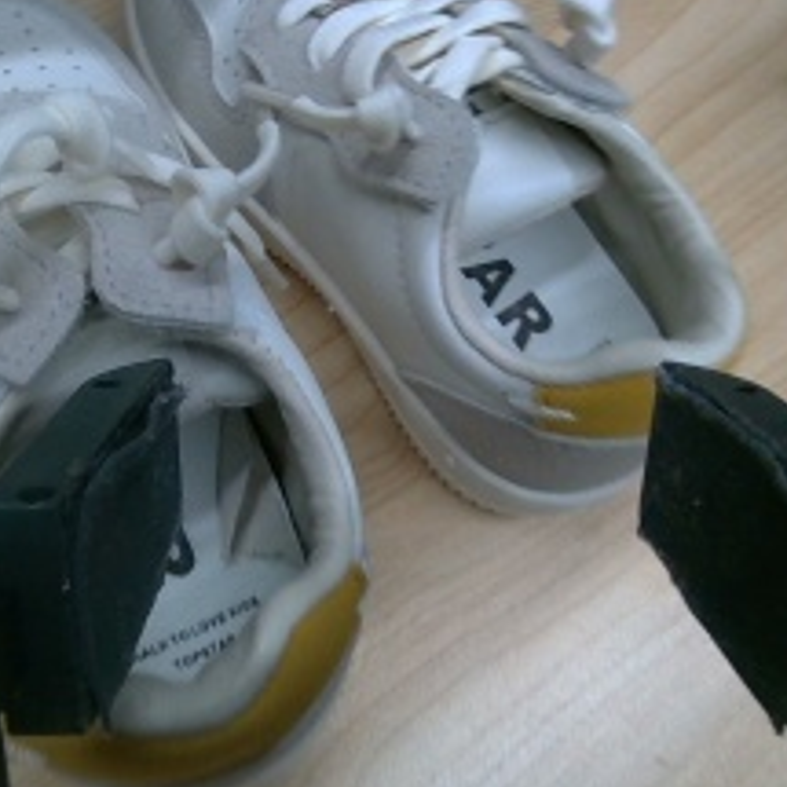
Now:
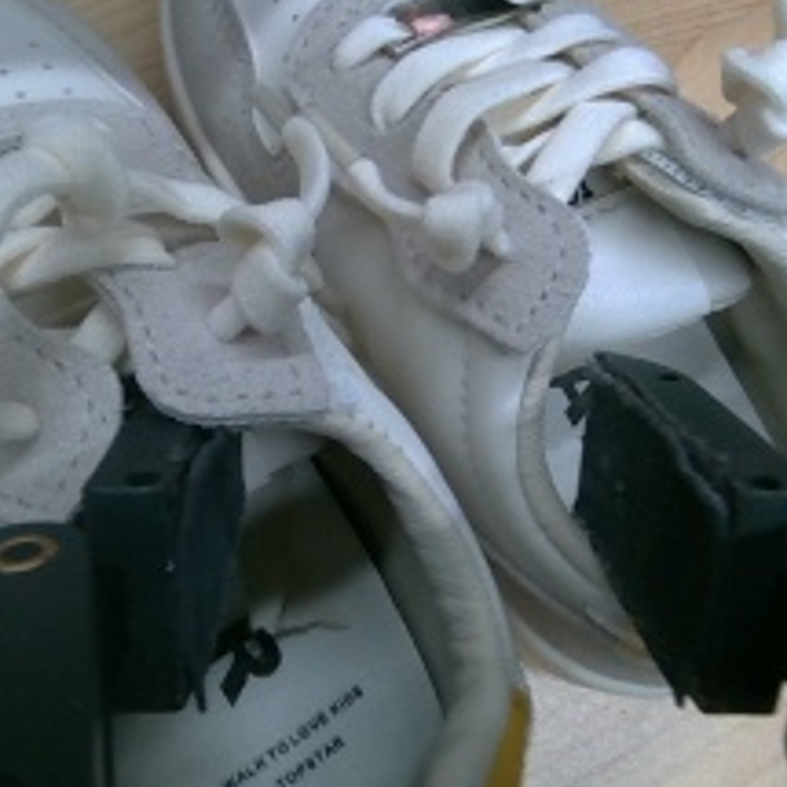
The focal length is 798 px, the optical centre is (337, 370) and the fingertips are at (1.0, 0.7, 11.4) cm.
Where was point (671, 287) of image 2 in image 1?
[545, 177]
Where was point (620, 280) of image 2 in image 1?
[507, 174]
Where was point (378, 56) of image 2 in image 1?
[309, 17]
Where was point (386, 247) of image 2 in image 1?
[329, 151]
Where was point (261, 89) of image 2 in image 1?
[219, 57]
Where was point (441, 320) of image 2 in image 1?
[374, 199]
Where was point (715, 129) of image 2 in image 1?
[560, 51]
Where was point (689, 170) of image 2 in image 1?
[544, 76]
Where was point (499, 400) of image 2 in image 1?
[425, 247]
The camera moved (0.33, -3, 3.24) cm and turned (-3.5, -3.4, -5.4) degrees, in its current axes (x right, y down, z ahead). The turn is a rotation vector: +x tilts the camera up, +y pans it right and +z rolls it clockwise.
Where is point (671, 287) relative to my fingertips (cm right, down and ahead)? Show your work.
In image 1: (545, 177)
Lens distortion: small
With the camera's turn undone = (545, 177) rotated by (3.5, 3.4, 5.4) degrees = (621, 144)
Disparity in y = 144 - 287 = -143 px
Pixels from centre = 144 - 370 = -226 px
Depth = (focal length * move down - pixels from centre * move ahead) / disparity = (798 * (-3) - (-226) * 3.24) / (-143) = (-2394 - (-732.24)) / (-143) = -1661.76 / (-143) = 11.6 cm
Right of the camera = (x - centre x) * depth / focal length = (671 - 337) * 11.6 / 798 = 4.9 cm
Down from the camera = (y - centre y) * depth / focal length = (287 - 370) * 11.6 / 798 = -1.2 cm
From the fingertips = (right, down, depth) - fingertips = (4.9, -1.2, 11.6) - (1.0, 0.7, 11.4) = (3.9, -1.9, 0.2) cm
Would closing now pinch that exact spot? maybe
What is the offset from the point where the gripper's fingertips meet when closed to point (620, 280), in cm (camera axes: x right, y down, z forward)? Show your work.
In image 1: (507, 174)
Lens distortion: small
With the camera's turn undone = (507, 174) rotated by (3.5, 3.4, 5.4) degrees = (581, 138)
Disparity in y = 138 - 280 = -142 px
Pixels from centre = 138 - 370 = -232 px
Depth = (focal length * move down - pixels from centre * move ahead) / disparity = (798 * (-3) - (-232) * 3.24) / (-142) = (-2394 - (-751.68)) / (-142) = -1642.32 / (-142) = 11.6 cm
Right of the camera = (x - centre x) * depth / focal length = (620 - 337) * 11.6 / 798 = 4.1 cm
Down from the camera = (y - centre y) * depth / focal length = (280 - 370) * 11.6 / 798 = -1.3 cm
From the fingertips = (right, down, depth) - fingertips = (4.1, -1.3, 11.6) - (1.0, 0.7, 11.4) = (3.1, -2.0, 0.2) cm
Would closing now pinch that exact spot? no
